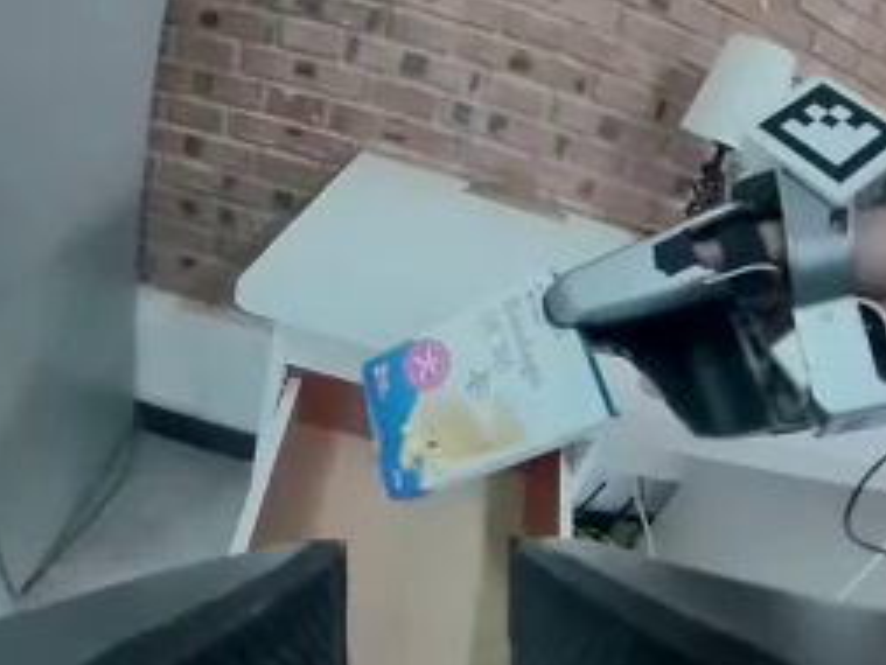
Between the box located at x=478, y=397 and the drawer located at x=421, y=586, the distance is 33.9 cm.
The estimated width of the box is 8.3 cm.
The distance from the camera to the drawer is 48.7 cm.
